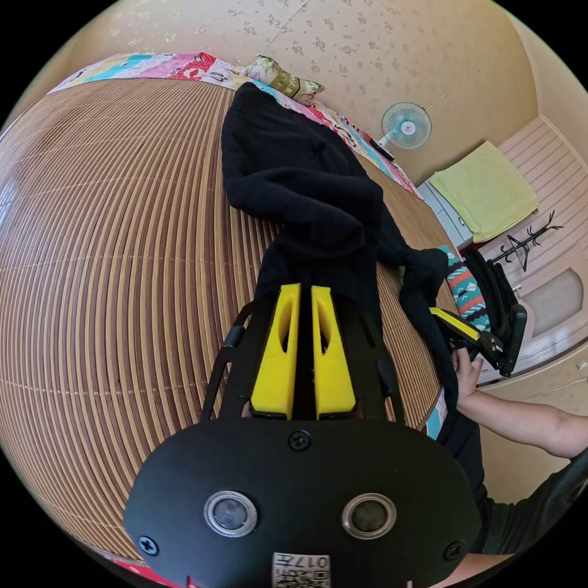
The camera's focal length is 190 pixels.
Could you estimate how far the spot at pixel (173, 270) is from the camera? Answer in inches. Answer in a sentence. The spot at pixel (173, 270) has a depth from the camera of 5.8 inches.
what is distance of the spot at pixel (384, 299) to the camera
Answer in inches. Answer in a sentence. The camera sees the spot at pixel (384, 299) at a depth of 11.5 inches.
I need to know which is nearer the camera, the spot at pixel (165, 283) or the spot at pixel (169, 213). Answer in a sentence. Between the spot at pixel (165, 283) and the spot at pixel (169, 213), the one more in the foreground is the spot at pixel (165, 283).
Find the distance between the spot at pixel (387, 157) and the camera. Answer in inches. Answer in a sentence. The spot at pixel (387, 157) has a depth from the camera of 45.5 inches.
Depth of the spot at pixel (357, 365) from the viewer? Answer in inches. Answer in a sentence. The spot at pixel (357, 365) has a depth from the camera of 2.9 inches.
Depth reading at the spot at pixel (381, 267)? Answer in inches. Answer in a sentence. The distance from the camera to the spot at pixel (381, 267) is 13.1 inches.
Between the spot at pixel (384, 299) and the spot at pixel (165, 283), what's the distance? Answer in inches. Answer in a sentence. Measured point to point, the spot at pixel (384, 299) and the spot at pixel (165, 283) are 11.7 inches apart.
